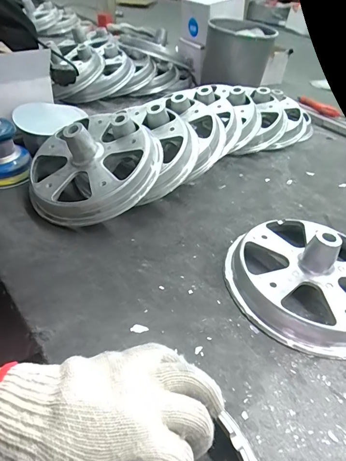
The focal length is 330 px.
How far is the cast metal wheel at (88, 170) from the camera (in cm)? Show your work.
Endpoints: (29, 170), (160, 170)
Physical size ≈ 19.2 cm
Apparent size = 160 - 29 = 131 px
Depth = focal length · physical size / apparent size = 330 · 19.2 / 131 = 48.4 cm
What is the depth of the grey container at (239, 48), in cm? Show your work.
Endpoints: (205, 46), (274, 46)
Physical size ≈ 18.6 cm
Apparent size = 274 - 205 = 69 px
Depth = focal length · physical size / apparent size = 330 · 18.6 / 69 = 89.0 cm
